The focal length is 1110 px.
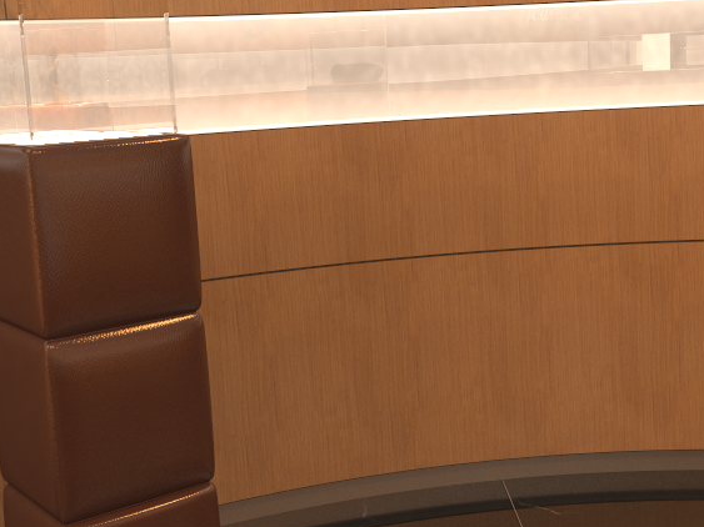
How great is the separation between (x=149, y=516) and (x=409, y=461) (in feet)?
4.90

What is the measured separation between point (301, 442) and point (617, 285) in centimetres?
134

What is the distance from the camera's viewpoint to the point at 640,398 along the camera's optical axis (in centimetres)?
431

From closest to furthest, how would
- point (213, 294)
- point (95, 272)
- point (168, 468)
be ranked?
point (95, 272) < point (168, 468) < point (213, 294)

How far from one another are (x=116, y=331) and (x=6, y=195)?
1.46ft

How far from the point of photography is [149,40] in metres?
2.91

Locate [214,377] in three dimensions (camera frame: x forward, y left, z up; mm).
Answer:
(4005, 490, -407)

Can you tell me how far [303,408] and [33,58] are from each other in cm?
186

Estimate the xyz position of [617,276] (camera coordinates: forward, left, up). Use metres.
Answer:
(4.23, -1.02, -0.05)

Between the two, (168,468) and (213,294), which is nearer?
(168,468)

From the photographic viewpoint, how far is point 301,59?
395 centimetres

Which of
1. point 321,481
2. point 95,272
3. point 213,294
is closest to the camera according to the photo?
point 95,272

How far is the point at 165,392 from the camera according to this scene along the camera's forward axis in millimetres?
3002

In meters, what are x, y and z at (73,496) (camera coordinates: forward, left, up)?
(2.89, 0.71, -0.59)

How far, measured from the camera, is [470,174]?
4142 mm

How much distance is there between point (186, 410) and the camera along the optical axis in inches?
120

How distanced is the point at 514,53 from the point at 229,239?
1258mm

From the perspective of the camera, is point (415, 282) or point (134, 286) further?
point (415, 282)

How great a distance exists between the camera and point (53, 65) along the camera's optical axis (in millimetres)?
2767

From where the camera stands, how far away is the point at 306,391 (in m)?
4.14

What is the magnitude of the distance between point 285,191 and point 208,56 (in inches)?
21.7

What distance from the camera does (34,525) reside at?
3037 millimetres

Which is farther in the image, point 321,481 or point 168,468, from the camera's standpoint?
point 321,481
